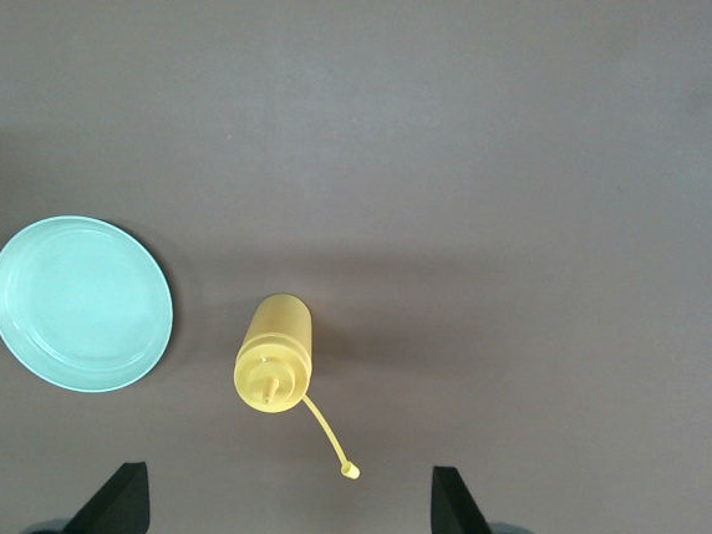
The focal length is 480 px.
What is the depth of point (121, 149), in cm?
50.5
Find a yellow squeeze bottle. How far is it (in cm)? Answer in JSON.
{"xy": [275, 355], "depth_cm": 39.0}
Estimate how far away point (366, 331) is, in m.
0.554
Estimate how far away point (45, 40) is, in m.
0.479
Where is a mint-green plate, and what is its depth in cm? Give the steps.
Position in the image: (79, 295)
Edges: (81, 217), (81, 391)
Size in pixels = 391 − 217 = 174 px
Real size ≈ 20.1 cm
Depth = focal length × real size ÷ size in pixels = 480 × 20.1 ÷ 174 = 55.4 cm
